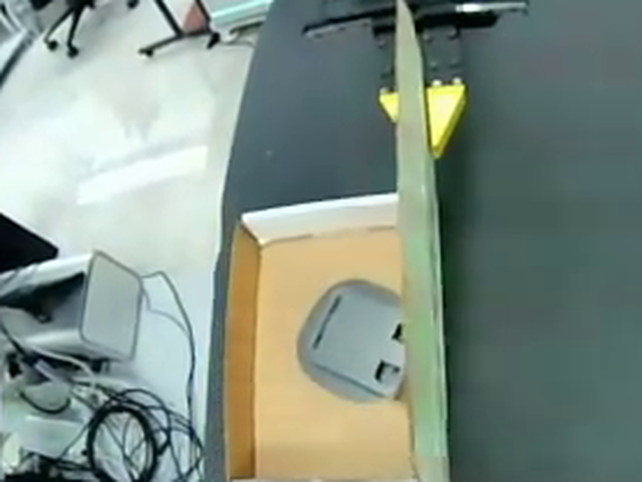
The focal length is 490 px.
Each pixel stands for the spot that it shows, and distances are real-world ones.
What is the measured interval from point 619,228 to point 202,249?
3.850ft

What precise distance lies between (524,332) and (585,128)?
0.200m

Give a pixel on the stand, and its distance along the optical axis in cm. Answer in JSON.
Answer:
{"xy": [348, 337], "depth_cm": 32.9}

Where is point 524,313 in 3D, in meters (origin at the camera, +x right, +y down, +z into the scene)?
(0.146, 0.051, 0.324)

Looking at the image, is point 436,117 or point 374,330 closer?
point 436,117

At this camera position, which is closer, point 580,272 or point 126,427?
point 580,272

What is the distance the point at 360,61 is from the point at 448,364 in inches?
12.45

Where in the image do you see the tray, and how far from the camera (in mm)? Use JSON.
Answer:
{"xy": [242, 355], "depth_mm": 353}

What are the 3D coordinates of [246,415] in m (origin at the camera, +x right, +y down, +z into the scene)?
(-0.058, 0.124, 0.339)

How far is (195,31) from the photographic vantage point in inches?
71.96

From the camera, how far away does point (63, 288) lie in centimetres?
106.4

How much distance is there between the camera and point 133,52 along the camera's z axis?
201.5 cm

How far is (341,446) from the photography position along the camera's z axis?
0.317 metres

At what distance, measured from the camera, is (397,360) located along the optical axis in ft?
1.026

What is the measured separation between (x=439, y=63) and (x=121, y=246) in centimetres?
141.0

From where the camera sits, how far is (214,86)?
168.9cm

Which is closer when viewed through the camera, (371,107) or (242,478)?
(242,478)

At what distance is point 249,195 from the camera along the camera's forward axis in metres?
0.436

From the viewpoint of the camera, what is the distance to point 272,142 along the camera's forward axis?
1.499 ft
